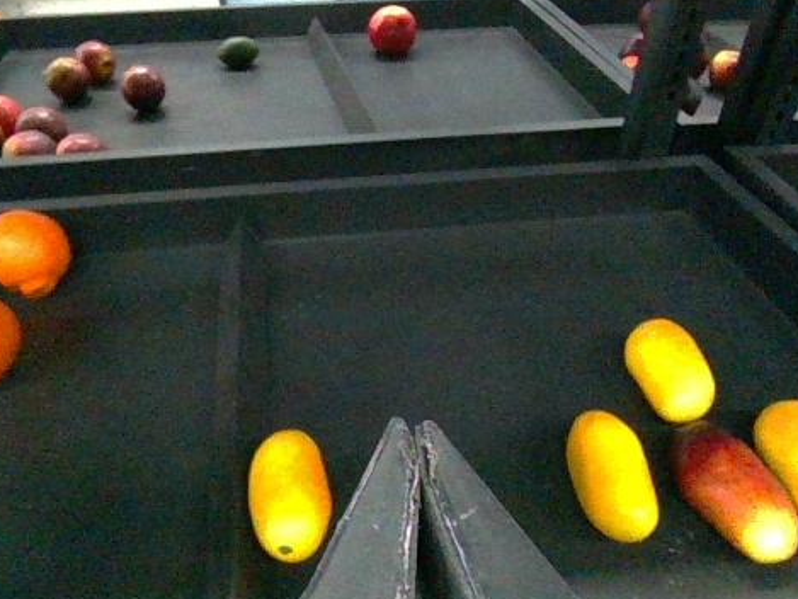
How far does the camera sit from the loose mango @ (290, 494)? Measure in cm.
51.1
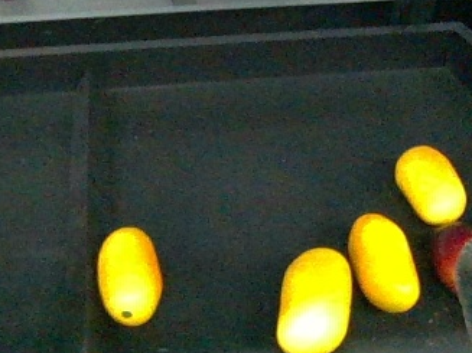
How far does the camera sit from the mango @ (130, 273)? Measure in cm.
55.6
